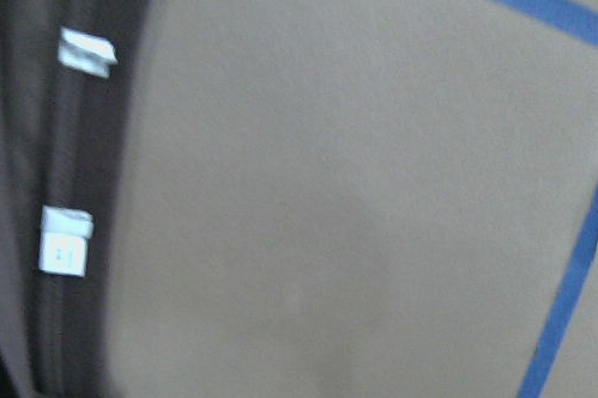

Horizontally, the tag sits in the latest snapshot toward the left.
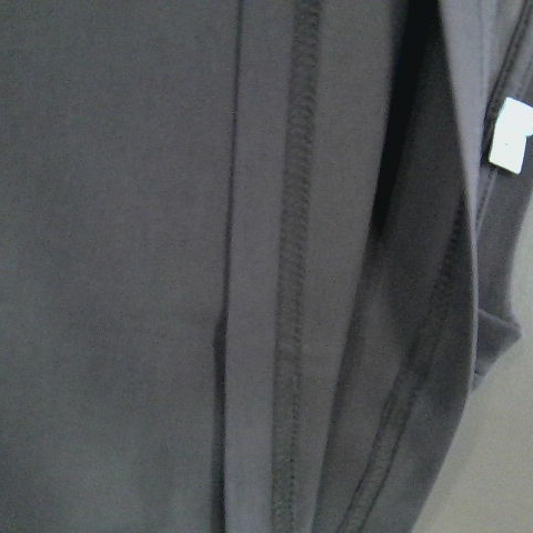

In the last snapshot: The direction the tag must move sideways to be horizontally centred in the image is left.
